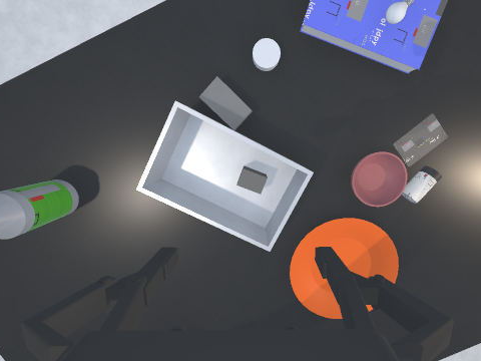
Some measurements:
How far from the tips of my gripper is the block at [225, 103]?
roughly 28.7 centimeters
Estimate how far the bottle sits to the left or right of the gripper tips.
About 31.4 centimeters left.
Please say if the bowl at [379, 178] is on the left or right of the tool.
Should be right.
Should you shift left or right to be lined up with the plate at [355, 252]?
right
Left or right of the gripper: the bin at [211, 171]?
Left, as far as I can tell.
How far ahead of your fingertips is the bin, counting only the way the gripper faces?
Roughly 28.0 centimeters ahead of the tips.
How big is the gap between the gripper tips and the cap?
The gap is 33.5 centimeters.
